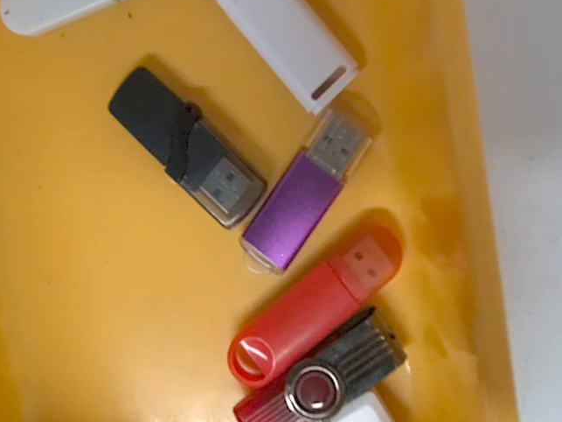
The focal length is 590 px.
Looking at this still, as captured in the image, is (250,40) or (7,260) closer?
(250,40)

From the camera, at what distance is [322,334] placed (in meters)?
0.183

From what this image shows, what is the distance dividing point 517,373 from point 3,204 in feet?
0.574

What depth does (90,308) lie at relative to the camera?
0.646 ft

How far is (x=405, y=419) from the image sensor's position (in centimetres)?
19.3

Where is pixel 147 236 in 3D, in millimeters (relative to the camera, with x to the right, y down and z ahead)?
(-45, 8, 193)

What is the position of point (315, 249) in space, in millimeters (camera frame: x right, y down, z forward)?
(10, 11, 189)

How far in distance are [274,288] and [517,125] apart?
0.287 feet

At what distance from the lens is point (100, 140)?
190 mm

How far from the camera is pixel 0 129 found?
0.191 meters

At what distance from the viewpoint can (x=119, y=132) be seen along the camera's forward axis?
0.189 meters

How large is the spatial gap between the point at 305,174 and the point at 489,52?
64 mm

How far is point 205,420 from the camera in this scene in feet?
0.653

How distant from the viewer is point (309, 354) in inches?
7.31

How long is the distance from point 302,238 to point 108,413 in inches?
3.54

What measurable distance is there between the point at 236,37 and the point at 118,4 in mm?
39

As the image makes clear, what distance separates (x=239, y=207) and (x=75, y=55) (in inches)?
2.80

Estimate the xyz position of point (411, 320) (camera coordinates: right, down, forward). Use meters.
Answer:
(0.040, 0.032, 0.188)

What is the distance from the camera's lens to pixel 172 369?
0.198 metres
